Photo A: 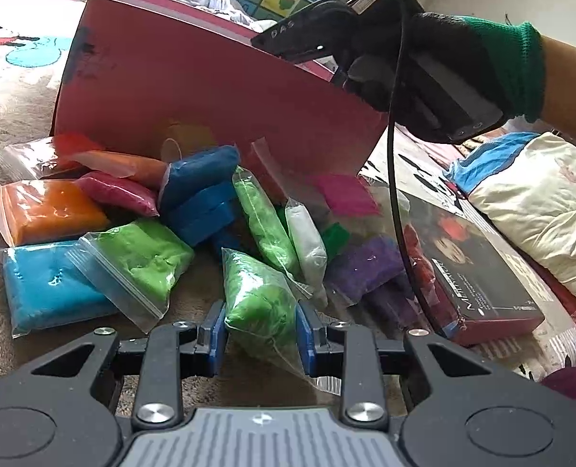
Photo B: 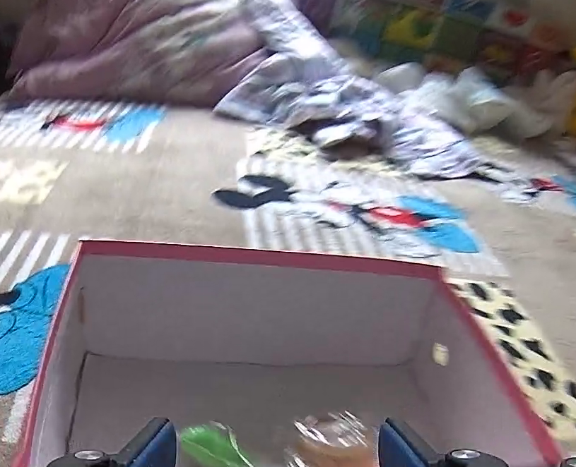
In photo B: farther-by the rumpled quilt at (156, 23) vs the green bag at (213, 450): 0.79 m.
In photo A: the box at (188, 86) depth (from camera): 0.22 m.
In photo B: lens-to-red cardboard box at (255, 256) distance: 0.38 m.
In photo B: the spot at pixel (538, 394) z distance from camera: 0.46 m.
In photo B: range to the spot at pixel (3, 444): 0.30 m.
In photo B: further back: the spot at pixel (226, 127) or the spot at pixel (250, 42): The spot at pixel (250, 42).
